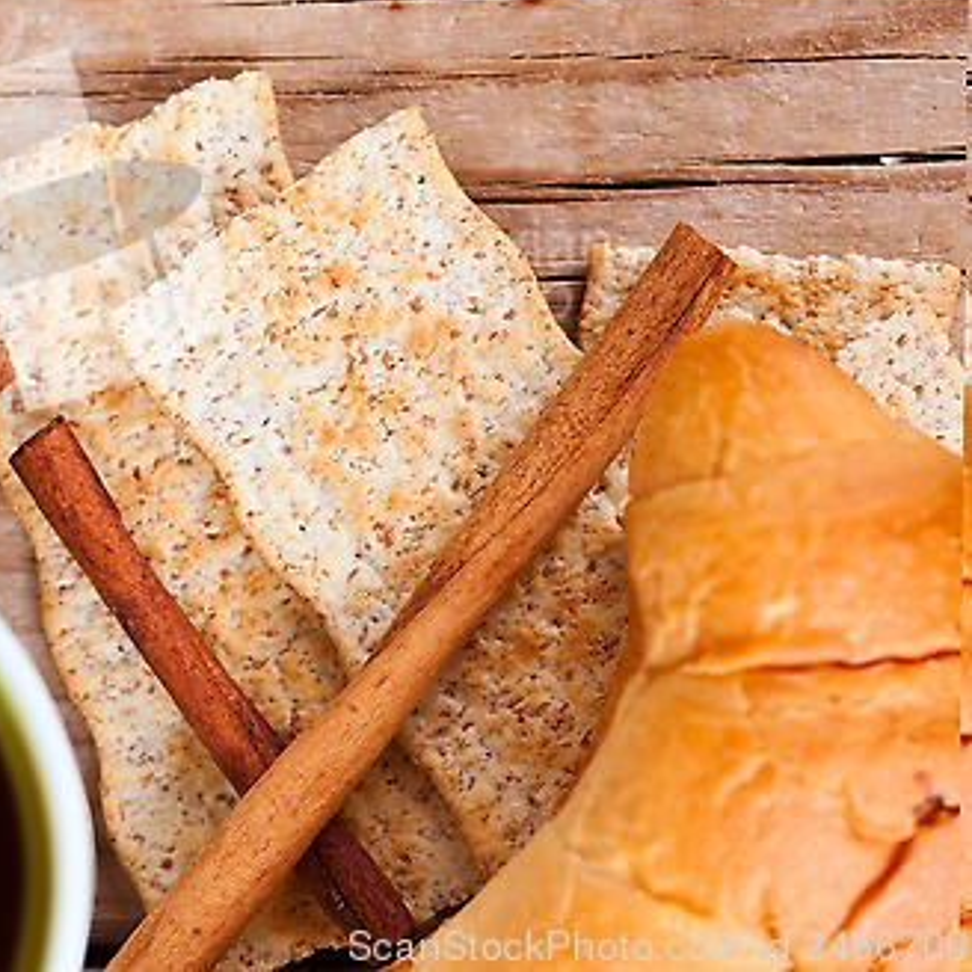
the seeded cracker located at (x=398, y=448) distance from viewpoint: 42.2 cm.
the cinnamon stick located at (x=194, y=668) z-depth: 41.4 cm.
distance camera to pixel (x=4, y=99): 43.4 cm.
